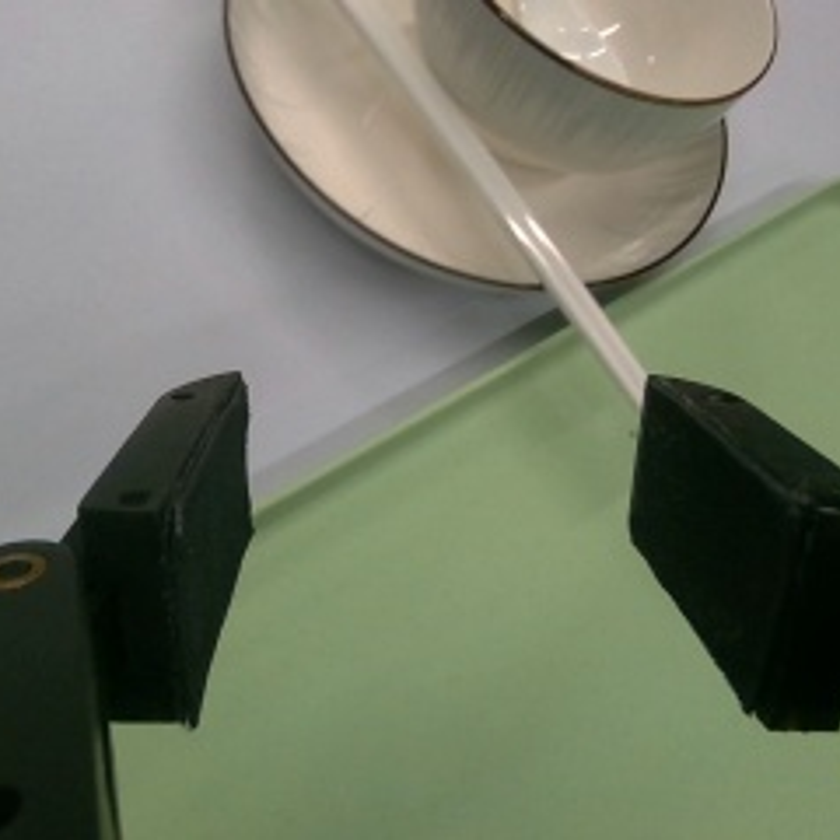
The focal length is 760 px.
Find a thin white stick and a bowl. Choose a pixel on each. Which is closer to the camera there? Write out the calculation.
Thin white stick: at (456, 134), depth ≈ 24.0 cm
Bowl: at (593, 82), depth ≈ 20.5 cm
Compare the depths: 20.5 < 24.0
Closer: bowl
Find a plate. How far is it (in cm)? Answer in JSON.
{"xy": [348, 134], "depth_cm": 26.4}
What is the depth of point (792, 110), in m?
0.341
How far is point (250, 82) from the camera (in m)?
0.236
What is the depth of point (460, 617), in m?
0.215
